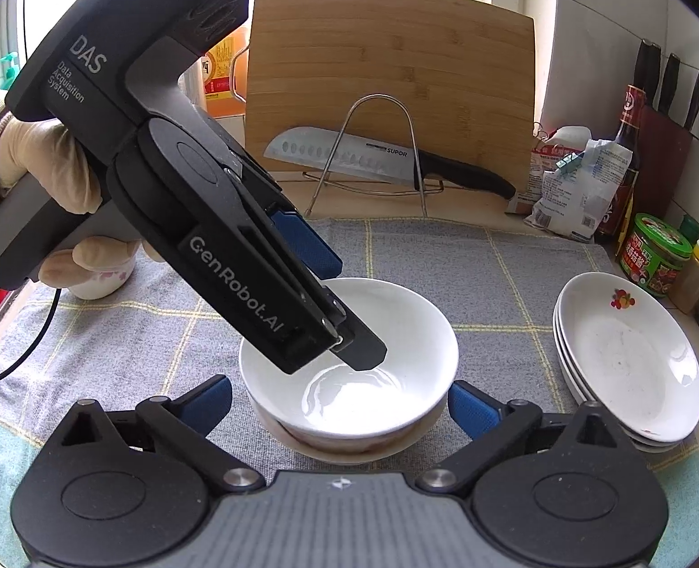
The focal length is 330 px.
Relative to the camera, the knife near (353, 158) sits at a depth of 362 millimetres.
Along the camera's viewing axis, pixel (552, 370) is 235 millimetres out.
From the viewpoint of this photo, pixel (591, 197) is 350 millimetres away.
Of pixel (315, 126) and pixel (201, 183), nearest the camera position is pixel (201, 183).
